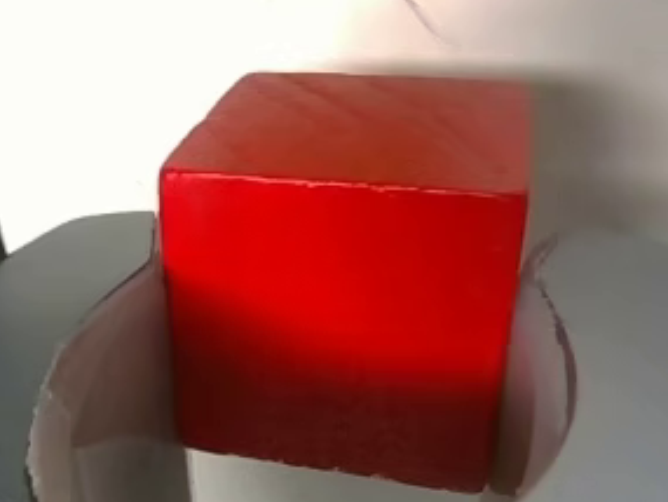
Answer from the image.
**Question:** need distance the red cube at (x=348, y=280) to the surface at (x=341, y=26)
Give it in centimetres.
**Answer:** Approx. 7.8 centimetres.

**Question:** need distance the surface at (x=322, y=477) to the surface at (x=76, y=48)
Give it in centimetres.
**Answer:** Approx. 11.3 centimetres.

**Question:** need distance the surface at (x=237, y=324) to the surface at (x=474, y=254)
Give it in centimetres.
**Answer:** Approx. 2.8 centimetres.

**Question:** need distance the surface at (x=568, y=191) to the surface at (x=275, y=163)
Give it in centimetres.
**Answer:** Approx. 8.6 centimetres.

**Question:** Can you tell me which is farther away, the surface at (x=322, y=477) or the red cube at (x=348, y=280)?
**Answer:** The surface at (x=322, y=477).

